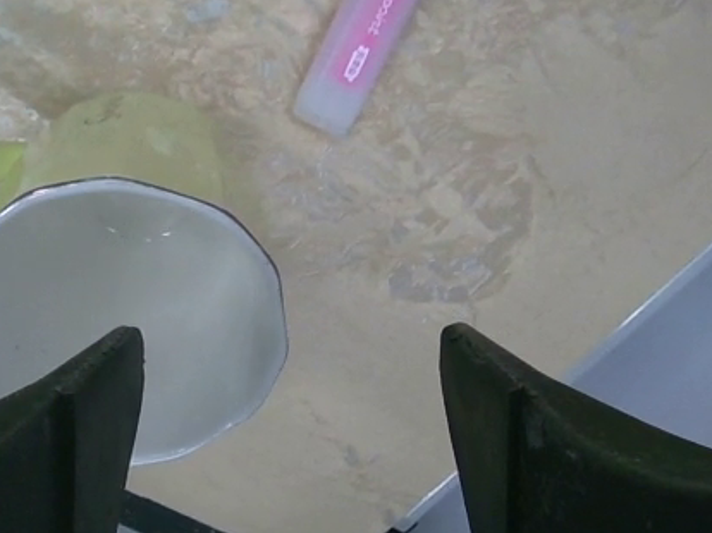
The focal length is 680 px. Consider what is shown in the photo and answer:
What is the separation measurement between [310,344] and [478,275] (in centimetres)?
8.3

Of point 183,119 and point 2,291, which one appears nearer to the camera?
point 2,291

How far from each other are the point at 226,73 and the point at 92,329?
10.8cm

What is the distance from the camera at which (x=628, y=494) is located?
6.7 cm

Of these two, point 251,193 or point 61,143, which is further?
point 251,193

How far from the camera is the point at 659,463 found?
0.076 m

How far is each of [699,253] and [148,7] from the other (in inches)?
10.83

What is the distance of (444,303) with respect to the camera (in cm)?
31.7

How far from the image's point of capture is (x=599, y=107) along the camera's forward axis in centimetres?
28.6

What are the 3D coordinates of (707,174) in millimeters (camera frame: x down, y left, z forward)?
(-41, -157, 316)

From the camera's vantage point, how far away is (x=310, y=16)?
24.0 cm

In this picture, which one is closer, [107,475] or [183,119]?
[107,475]

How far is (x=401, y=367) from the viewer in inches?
13.00

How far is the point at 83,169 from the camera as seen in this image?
143 millimetres

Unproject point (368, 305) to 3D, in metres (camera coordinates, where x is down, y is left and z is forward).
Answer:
(0.017, -0.005, 0.308)

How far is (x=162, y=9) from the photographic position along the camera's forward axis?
228mm

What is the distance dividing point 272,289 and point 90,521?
2.68 inches

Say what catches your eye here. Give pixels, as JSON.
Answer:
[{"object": "pale green mug", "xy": [104, 315]}]
